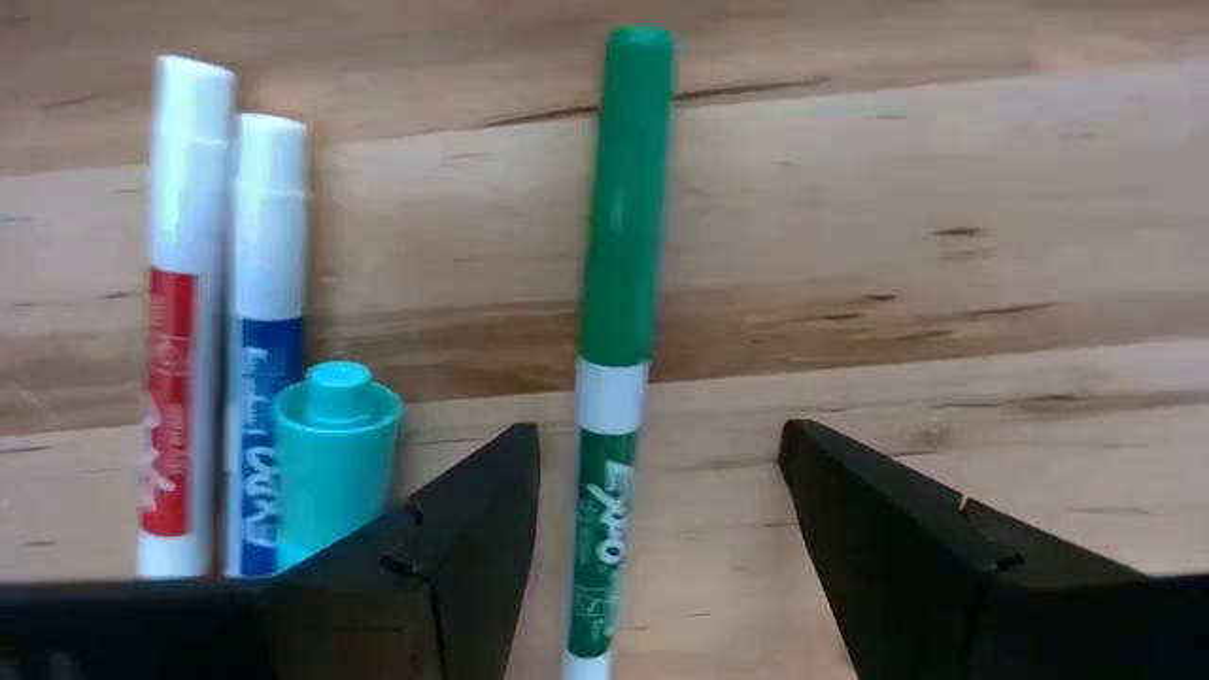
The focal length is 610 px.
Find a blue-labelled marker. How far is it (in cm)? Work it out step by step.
Pixel: (265, 322)
Opposite edges: (228, 345), (305, 347)
Size in the image = √((305 - 228)² + (347 - 345)²) = 77 px
Real size ≈ 1.1 cm
Depth = focal length × real size / size in the image = 610 × 1.1 / 77 = 8.7 cm
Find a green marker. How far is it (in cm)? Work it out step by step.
Pixel: (624, 286)
Opposite edges: (577, 350), (651, 356)
Size in the image = √((651 - 577)² + (356 - 350)²) = 74 px
Real size ≈ 1.1 cm
Depth = focal length × real size / size in the image = 610 × 1.1 / 74 = 9.1 cm
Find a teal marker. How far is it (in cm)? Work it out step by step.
Pixel: (340, 425)
Opposite edges: (277, 467), (394, 466)
Size in the image = √((394 - 277)² + (467 - 466)²) = 117 px
Real size ≈ 1.6 cm
Depth = focal length × real size / size in the image = 610 × 1.6 / 117 = 8.3 cm
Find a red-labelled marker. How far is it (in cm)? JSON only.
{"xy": [186, 303], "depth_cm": 8.4}
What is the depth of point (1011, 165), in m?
0.087
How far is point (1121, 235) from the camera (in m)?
0.091
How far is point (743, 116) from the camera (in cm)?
8.2
